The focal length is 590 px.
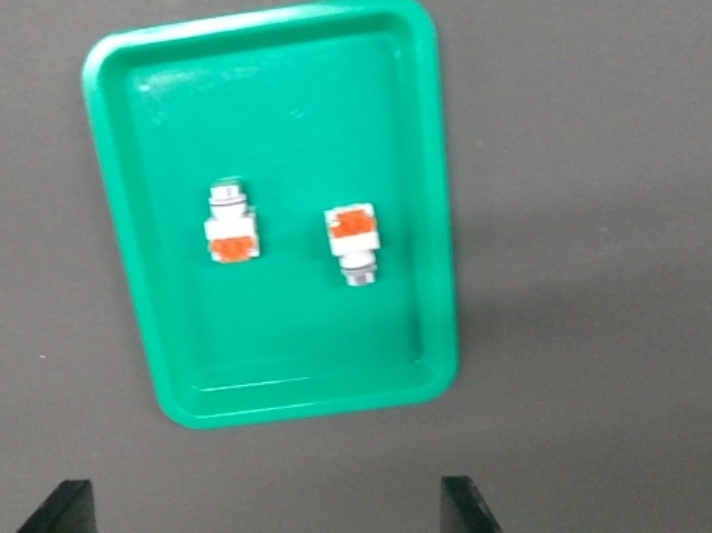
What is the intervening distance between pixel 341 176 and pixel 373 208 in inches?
1.49

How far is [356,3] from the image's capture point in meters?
0.44

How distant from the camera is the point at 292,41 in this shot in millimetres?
459

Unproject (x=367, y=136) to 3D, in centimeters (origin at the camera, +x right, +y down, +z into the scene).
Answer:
(0.8, -10.4, 48.5)

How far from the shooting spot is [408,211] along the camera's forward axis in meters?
0.50

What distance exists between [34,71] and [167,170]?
12.7cm

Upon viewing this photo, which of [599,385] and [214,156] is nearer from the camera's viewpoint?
[214,156]

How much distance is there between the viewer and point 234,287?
510mm

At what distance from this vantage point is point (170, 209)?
19.21 inches

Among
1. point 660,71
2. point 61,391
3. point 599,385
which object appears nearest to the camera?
point 660,71

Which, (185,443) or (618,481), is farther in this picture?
(618,481)

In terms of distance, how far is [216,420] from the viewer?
51.2 cm

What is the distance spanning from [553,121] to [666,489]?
379mm

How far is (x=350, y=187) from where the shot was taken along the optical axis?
1.625 feet

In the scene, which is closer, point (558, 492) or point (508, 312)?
point (508, 312)

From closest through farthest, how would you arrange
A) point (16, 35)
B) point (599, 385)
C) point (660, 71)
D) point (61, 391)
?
1. point (16, 35)
2. point (660, 71)
3. point (61, 391)
4. point (599, 385)

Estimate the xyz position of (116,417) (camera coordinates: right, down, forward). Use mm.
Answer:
(-225, 142, 533)

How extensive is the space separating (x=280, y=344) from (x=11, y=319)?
241mm

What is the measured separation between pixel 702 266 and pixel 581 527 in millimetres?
279

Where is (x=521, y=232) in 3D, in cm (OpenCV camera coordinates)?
(13.9, -2.8, 51.5)

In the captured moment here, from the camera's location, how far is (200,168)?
0.48 metres

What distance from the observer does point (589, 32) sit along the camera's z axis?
47.8 centimetres

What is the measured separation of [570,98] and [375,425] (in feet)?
1.07
